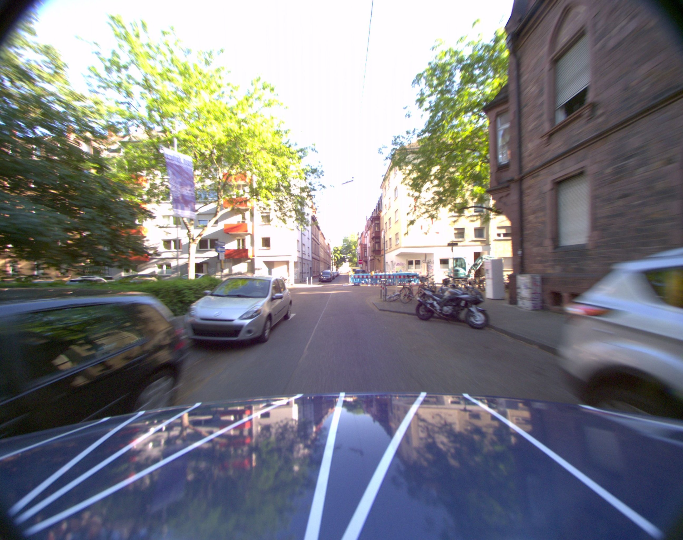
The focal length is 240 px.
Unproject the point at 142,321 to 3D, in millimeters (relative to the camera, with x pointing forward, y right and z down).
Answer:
(2490, -2081, 504)

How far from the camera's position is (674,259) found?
4.61 m

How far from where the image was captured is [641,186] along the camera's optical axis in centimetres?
510

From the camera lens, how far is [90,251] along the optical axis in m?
8.21

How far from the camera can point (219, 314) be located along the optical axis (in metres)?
4.90

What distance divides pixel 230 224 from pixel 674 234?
2836 cm

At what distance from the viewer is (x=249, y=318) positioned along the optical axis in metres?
5.12

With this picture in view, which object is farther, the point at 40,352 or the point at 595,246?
the point at 595,246

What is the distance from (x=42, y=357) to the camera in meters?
1.91

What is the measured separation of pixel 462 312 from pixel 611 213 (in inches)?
160

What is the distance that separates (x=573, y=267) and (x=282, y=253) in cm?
2424

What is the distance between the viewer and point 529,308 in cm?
771

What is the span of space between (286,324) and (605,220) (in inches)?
354

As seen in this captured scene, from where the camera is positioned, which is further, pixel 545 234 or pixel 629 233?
pixel 545 234

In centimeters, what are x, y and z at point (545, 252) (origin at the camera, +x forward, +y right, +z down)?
(760, 642, -65)

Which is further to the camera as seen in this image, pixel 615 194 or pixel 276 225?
pixel 276 225

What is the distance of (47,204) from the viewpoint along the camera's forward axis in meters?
7.48

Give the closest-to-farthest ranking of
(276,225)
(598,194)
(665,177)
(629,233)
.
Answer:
(665,177)
(629,233)
(598,194)
(276,225)

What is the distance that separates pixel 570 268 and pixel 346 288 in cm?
1491

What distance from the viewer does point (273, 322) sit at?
5.95m

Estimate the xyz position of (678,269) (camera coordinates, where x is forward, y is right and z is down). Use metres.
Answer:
(4.55, 6.37, -0.07)

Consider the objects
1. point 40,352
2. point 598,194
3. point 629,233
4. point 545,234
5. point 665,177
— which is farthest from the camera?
point 545,234

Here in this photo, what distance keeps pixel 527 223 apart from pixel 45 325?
35.9 ft
